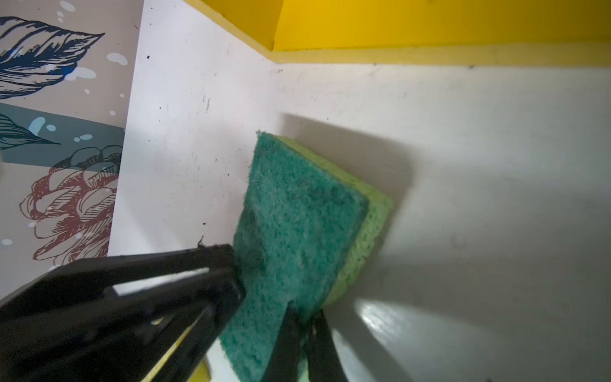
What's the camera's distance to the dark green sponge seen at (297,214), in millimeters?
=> 90 millimetres
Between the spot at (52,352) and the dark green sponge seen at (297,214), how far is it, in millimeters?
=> 83 millimetres
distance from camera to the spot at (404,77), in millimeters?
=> 84 millimetres
